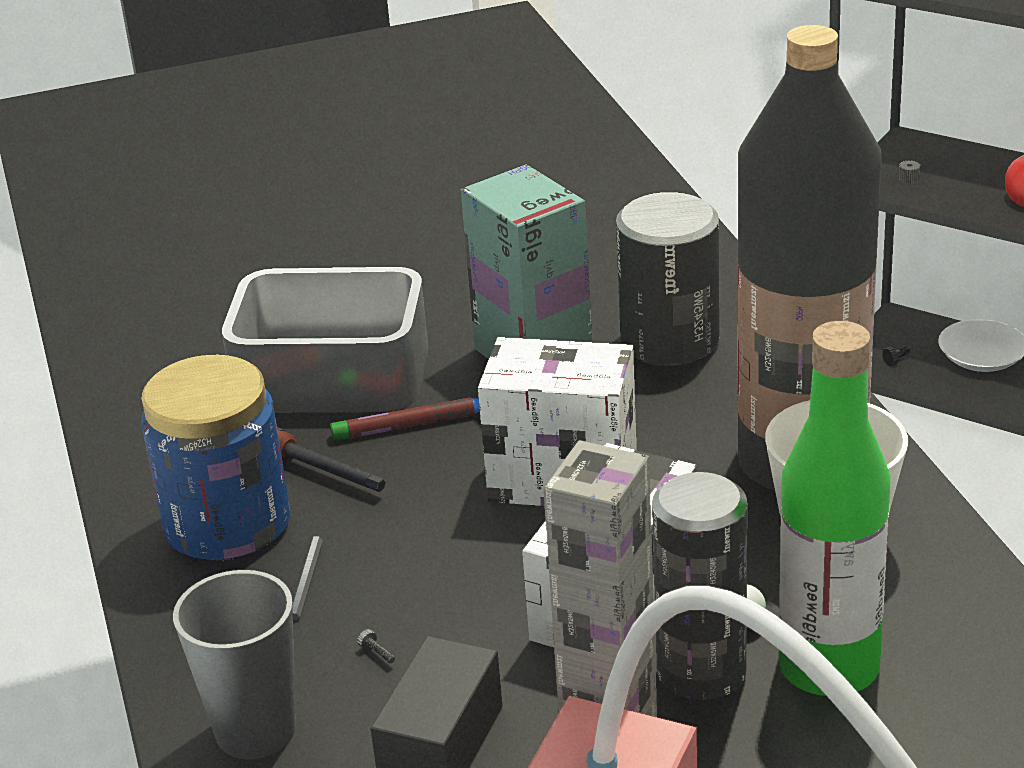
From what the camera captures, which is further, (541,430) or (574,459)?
(541,430)

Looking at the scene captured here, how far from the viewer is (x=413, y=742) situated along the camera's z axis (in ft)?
3.49

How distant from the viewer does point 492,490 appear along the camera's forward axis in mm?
1301

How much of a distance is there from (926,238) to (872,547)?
2287mm

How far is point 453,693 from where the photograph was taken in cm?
108.9

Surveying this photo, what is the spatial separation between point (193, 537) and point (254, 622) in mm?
149

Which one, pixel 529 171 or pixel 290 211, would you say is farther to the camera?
pixel 290 211

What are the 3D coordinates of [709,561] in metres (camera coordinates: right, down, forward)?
(0.109, 0.098, 1.072)

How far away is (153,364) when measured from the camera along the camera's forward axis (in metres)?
1.48

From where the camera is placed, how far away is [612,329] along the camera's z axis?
147.9 cm

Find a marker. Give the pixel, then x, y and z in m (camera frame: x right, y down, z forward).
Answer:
[404,418], at (-0.077, 0.025, 1.379)

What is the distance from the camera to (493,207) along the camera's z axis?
4.475 feet

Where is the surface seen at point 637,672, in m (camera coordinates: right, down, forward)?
(0.068, 0.157, 1.053)

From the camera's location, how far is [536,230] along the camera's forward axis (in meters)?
1.35

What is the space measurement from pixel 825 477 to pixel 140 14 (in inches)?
78.50

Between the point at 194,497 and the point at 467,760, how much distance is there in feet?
0.88

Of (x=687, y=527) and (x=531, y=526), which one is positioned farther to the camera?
(x=531, y=526)

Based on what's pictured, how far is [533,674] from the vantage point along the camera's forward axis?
1164mm
